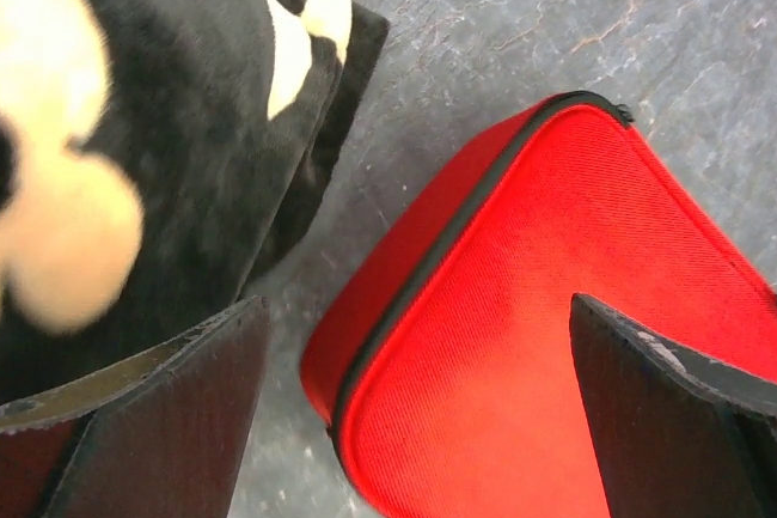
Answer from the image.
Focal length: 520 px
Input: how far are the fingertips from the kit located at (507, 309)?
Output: 3.8 inches.
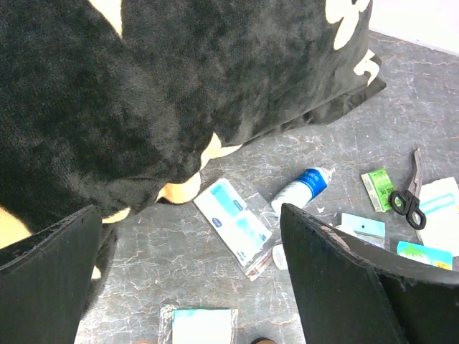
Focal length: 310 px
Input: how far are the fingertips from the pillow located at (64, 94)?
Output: 4.7 inches.
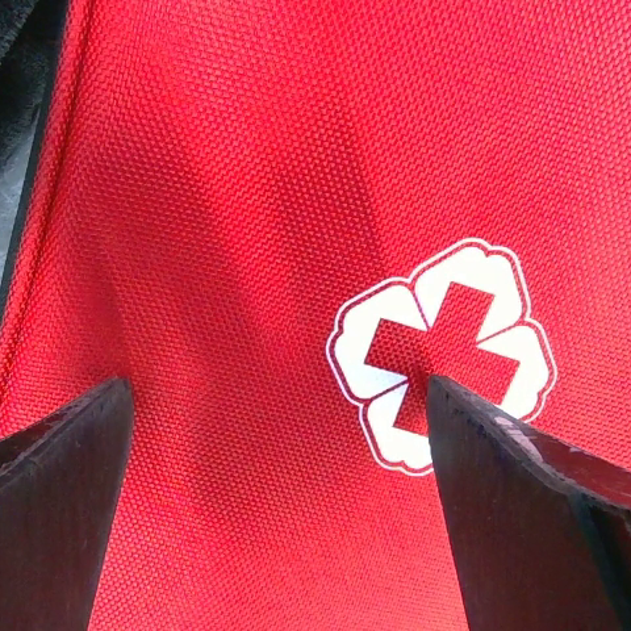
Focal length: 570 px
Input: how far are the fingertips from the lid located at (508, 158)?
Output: 3.3 inches.
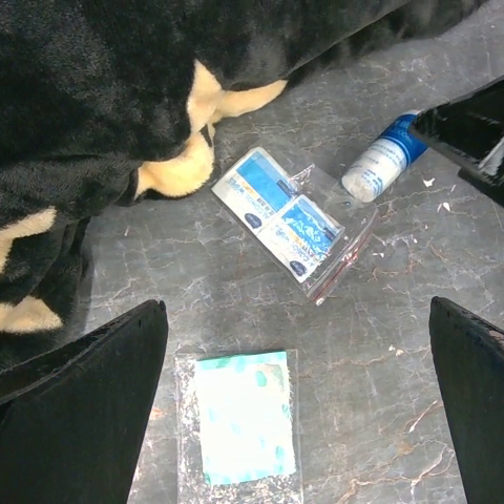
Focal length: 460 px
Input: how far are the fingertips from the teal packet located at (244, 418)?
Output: 8.2 inches.
